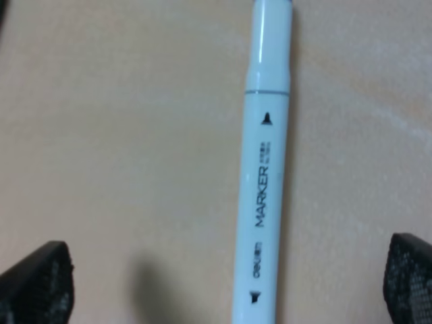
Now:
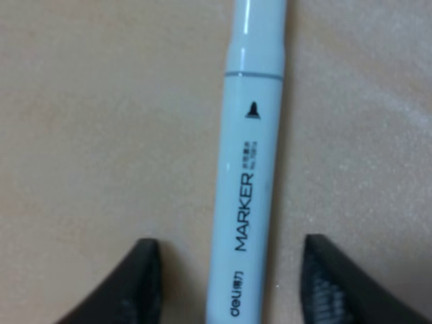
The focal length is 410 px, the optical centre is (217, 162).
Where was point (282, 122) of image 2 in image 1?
[290, 128]
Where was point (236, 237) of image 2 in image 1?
[256, 216]
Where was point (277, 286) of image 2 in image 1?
[289, 258]
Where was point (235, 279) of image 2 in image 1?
[255, 248]
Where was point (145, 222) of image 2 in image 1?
[185, 207]
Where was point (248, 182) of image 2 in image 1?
[264, 173]
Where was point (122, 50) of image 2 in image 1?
[167, 76]
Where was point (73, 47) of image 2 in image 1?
[130, 75]
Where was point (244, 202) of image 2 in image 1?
[262, 188]
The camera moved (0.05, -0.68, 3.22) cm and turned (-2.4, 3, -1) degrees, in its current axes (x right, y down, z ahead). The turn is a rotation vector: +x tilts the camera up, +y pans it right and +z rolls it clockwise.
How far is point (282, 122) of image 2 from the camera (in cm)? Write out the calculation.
Match in image 1: (290, 128)
Lens distortion: small
Without the rotation = (290, 128) rotated by (2.4, -3, 1) degrees = (269, 112)
Disparity in x = 269 - 282 = -13 px
Pixels from centre = 269 - 217 = 52 px
Depth = (focal length * move right - pixels from centre * move ahead) / disparity = (410 * 0.05 - 52 * 3.22) / (-13) = (20.5 - 167.44) / (-13) = -146.94 / (-13) = 11.3 cm
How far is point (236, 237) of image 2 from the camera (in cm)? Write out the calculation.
Match in image 1: (256, 216)
Lens distortion: small
Without the rotation = (256, 216) rotated by (2.4, -3, 1) degrees = (234, 199)
Disparity in y = 199 - 237 = -38 px
Pixels from centre = 199 - 162 = 37 px
Depth = (focal length * move down - pixels from centre * move ahead) / disparity = (410 * (-0.68) - 37 * 3.22) / (-38) = (-278.8 - 119.14) / (-38) = -397.94 / (-38) = 10.5 cm
